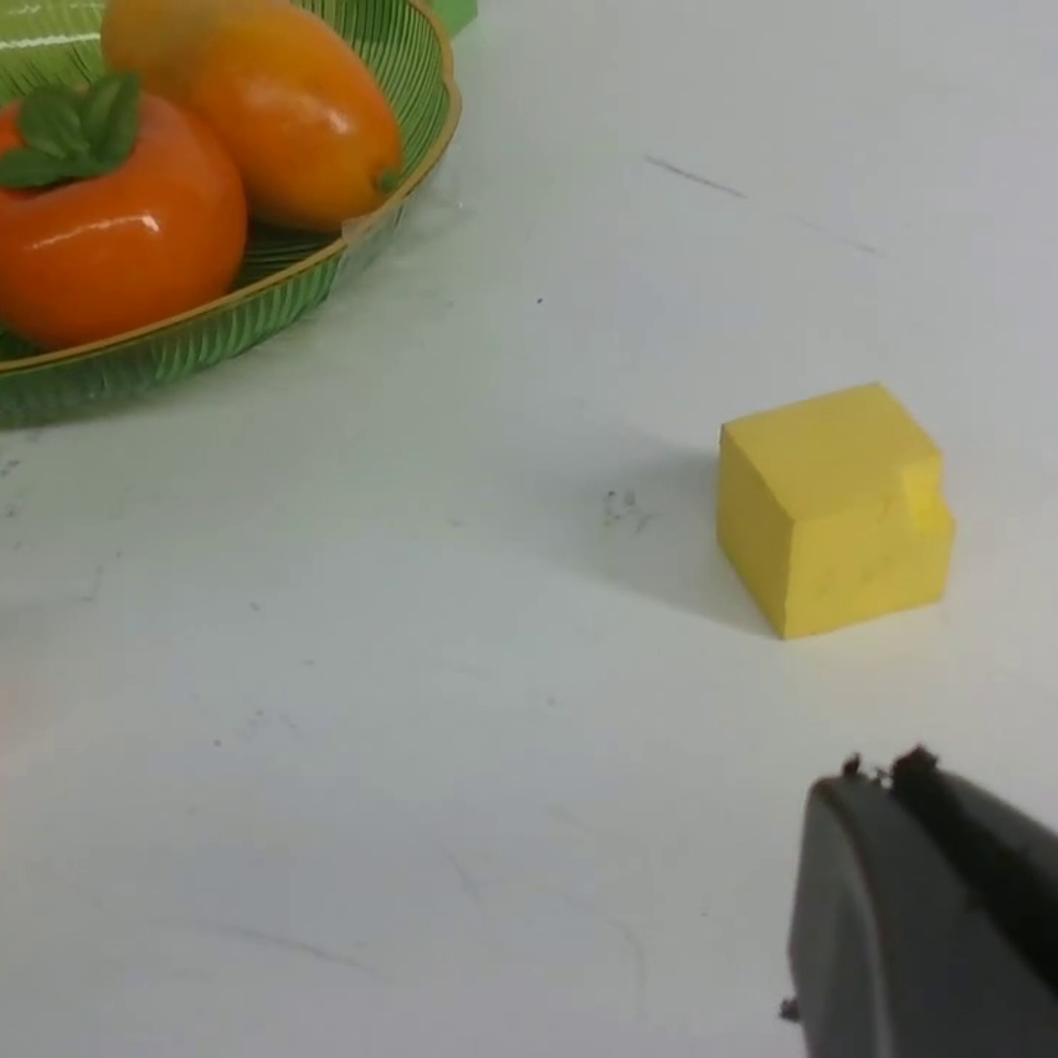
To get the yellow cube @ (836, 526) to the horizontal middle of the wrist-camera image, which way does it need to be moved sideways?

left

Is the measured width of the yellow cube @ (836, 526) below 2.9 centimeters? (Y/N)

N.

